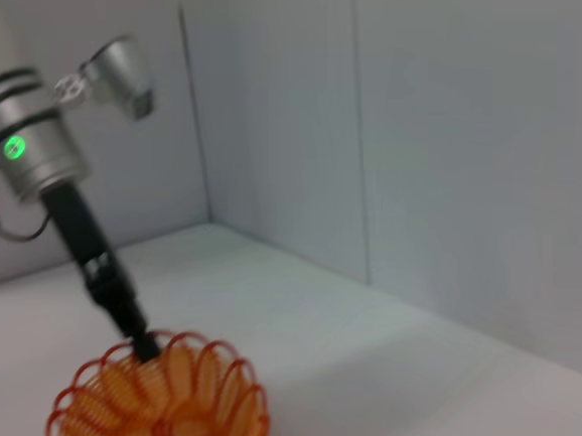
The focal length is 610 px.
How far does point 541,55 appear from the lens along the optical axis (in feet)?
1.64

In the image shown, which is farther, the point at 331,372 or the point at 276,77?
the point at 276,77

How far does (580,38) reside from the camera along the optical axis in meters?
0.47

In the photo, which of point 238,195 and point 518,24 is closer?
point 518,24

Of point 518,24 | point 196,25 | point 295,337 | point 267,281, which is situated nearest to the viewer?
point 518,24

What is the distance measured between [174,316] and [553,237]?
0.43m

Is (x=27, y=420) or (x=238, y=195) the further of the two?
(x=238, y=195)

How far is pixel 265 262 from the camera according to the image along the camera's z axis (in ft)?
2.87

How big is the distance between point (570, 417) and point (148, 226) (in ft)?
2.47

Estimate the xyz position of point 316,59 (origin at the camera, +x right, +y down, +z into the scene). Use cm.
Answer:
(3.1, -19.3, 74.6)

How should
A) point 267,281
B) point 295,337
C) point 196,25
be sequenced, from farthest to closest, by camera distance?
1. point 196,25
2. point 267,281
3. point 295,337

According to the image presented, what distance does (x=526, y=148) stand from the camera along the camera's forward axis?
21.02 inches

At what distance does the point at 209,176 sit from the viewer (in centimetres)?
107.8

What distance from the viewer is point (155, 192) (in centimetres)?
105.2

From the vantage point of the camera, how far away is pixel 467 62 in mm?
562

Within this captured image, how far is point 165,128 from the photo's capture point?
1.04m

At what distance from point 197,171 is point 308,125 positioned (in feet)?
1.17

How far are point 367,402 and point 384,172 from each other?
0.27 meters

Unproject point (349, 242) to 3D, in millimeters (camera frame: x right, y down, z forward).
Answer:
(75, 31, 777)

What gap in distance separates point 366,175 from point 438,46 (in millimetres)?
184

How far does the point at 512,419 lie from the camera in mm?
489

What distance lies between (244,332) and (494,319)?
267 millimetres

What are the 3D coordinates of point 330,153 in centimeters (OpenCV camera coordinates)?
(5.0, -8.1, 76.6)
